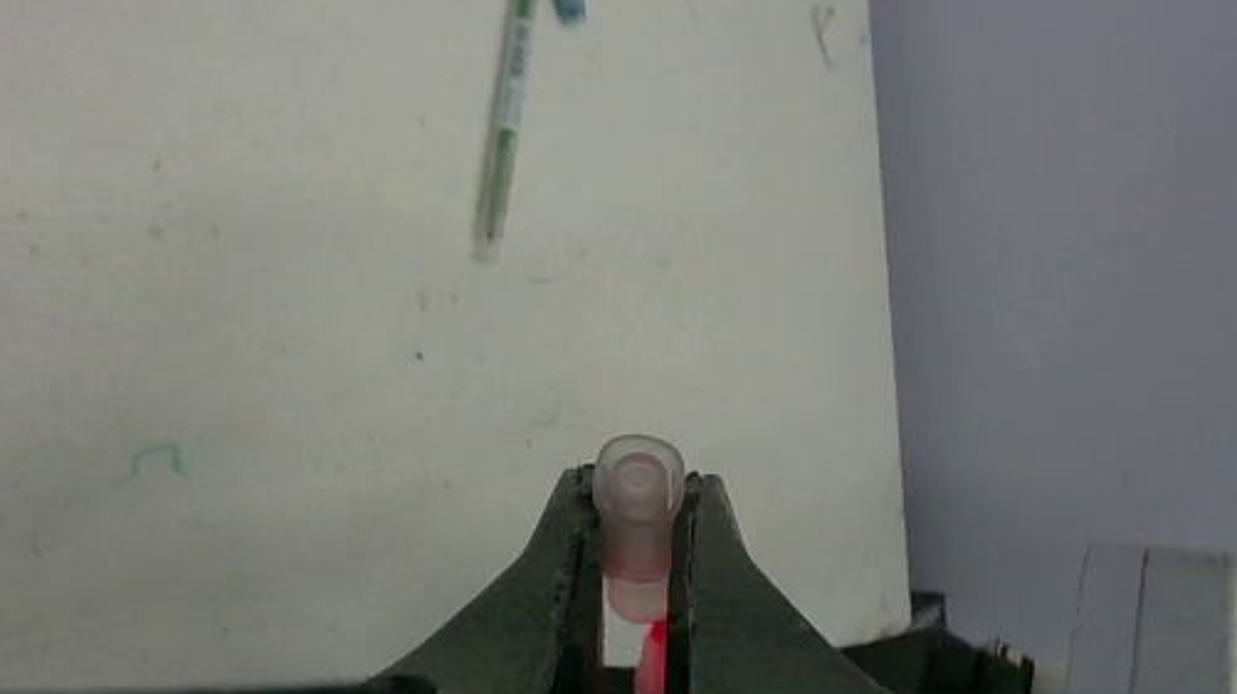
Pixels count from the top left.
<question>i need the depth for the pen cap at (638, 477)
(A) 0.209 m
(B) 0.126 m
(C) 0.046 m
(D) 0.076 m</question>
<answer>B</answer>
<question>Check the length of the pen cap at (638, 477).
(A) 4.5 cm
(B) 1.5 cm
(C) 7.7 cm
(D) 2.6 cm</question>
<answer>D</answer>
